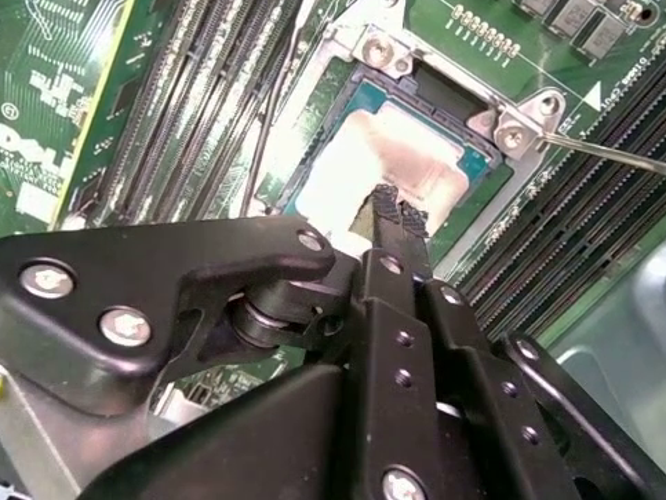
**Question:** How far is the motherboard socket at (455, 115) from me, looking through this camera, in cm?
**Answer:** 16.1 centimeters.

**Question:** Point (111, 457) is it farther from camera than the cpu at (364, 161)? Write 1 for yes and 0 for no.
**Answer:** 0

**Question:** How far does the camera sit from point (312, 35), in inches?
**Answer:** It's about 6.0 inches away.

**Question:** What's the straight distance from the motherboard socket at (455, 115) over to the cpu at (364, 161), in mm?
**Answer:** Close to 30 millimeters.

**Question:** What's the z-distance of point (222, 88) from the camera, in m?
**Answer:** 0.161 meters or so.

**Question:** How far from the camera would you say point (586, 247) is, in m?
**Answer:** 0.179 meters.

